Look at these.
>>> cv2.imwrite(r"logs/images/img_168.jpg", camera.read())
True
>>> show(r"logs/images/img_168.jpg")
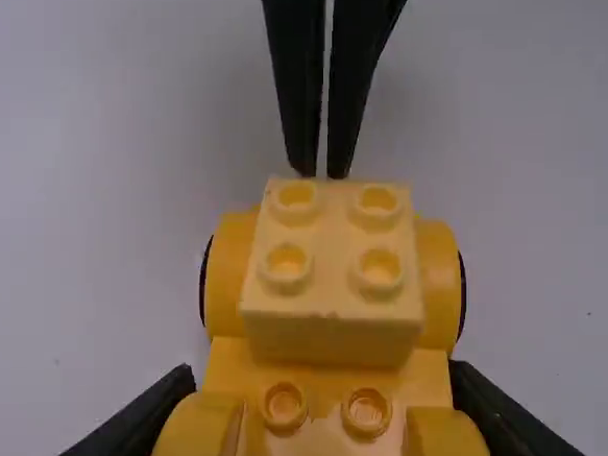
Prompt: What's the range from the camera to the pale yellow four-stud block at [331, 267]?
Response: 7.4cm

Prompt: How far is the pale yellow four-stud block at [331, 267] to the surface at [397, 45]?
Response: 16.8cm

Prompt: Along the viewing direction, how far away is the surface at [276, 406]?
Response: 7.7cm

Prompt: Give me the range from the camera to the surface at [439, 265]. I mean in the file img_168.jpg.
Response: 8.4cm

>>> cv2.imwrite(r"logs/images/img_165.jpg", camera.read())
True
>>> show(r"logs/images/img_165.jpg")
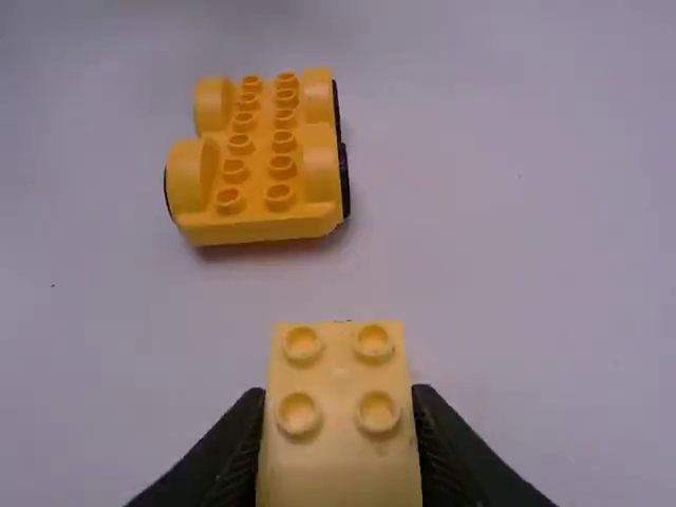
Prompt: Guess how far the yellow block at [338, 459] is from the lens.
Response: 8.2cm

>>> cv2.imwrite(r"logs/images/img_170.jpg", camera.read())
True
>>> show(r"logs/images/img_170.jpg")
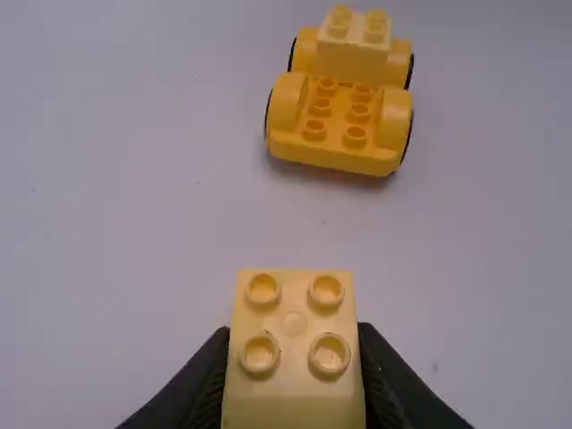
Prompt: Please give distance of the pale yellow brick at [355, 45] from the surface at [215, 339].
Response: 12.9cm

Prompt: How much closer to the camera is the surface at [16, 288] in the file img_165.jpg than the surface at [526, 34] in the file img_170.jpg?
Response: 11.6cm

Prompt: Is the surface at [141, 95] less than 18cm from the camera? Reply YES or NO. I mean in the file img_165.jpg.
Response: NO

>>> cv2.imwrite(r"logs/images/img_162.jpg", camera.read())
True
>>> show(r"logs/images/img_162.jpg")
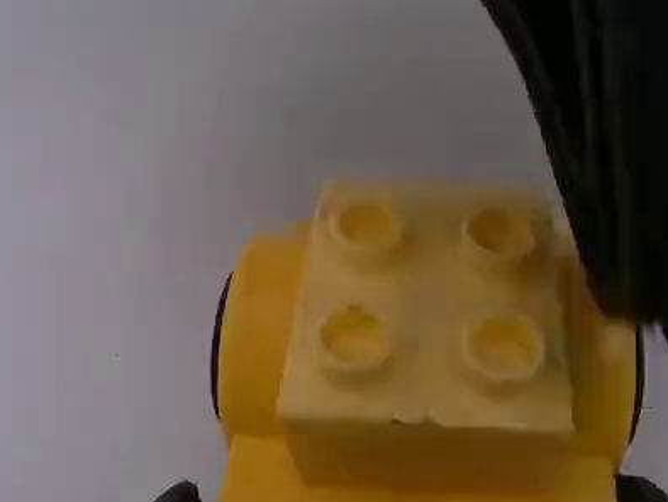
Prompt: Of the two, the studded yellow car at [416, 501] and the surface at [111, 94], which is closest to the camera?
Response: the studded yellow car at [416, 501]

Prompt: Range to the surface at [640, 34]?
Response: 4.6cm

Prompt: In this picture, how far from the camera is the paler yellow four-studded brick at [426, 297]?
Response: 7.6cm

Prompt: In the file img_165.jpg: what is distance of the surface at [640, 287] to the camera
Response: 12.8cm

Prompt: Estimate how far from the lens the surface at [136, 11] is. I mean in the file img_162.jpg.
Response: 18.6cm

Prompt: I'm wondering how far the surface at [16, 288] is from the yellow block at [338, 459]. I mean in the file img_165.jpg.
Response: 13.1cm

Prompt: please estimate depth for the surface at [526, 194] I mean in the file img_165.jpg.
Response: 16.0cm

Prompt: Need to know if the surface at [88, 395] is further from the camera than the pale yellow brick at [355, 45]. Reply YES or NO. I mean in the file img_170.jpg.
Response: NO

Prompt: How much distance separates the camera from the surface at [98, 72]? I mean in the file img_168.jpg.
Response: 18.3cm

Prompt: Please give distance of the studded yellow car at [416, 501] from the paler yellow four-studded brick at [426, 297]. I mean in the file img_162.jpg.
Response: 2.5cm

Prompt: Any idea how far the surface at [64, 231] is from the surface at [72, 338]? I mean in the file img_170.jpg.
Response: 4.3cm

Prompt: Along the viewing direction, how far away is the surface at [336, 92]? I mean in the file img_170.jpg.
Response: 15.6cm

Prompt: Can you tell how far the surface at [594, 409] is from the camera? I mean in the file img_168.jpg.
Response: 9.8cm

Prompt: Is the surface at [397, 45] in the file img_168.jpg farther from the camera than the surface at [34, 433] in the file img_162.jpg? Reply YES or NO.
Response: YES

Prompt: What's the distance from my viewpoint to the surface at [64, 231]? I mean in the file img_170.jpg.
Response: 12.7cm

